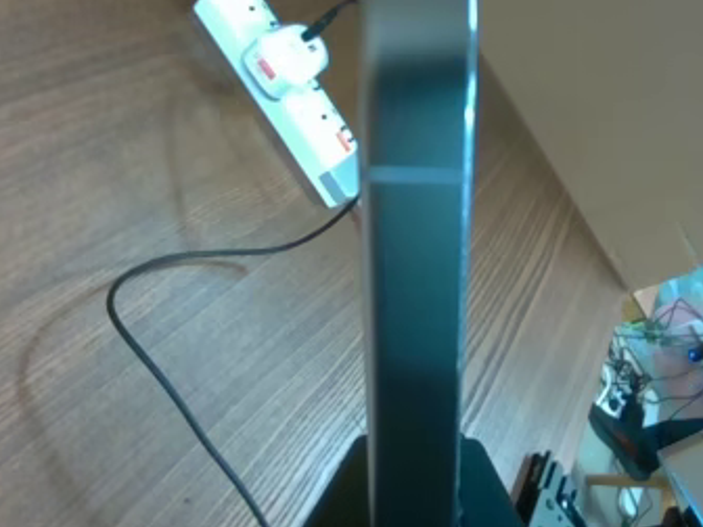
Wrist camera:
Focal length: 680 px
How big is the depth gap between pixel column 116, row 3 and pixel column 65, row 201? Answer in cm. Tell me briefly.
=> Measured from the camera, pixel column 116, row 3 sits behind pixel column 65, row 201 by 7.7 cm.
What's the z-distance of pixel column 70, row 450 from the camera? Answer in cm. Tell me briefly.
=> Seen from the camera, pixel column 70, row 450 lies at a depth of 38.9 cm.
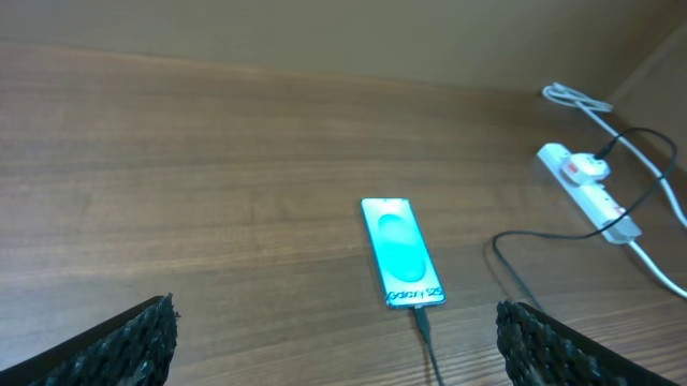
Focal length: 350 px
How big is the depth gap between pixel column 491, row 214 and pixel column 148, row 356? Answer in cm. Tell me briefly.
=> Measured from the camera, pixel column 491, row 214 sits behind pixel column 148, row 356 by 42.3 cm.
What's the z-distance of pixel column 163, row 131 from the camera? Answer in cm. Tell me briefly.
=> Seen from the camera, pixel column 163, row 131 lies at a depth of 44.6 cm.
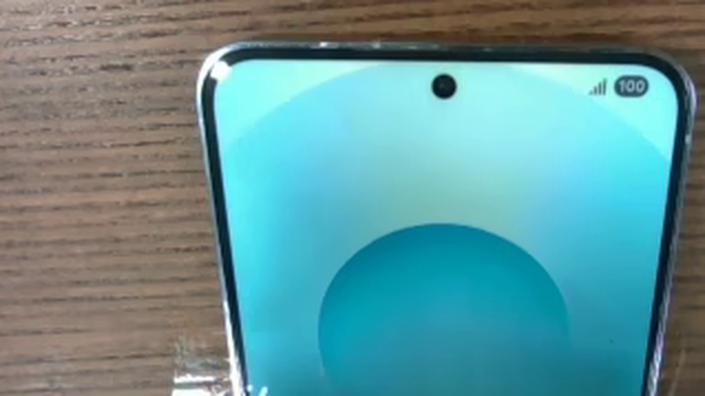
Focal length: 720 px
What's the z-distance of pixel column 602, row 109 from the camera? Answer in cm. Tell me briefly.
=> Seen from the camera, pixel column 602, row 109 lies at a depth of 10.0 cm.
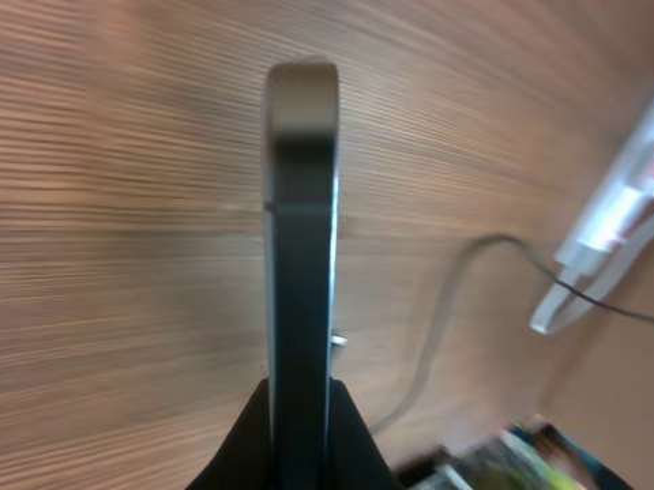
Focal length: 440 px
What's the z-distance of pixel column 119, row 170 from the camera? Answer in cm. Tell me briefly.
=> Seen from the camera, pixel column 119, row 170 lies at a depth of 16.4 cm.
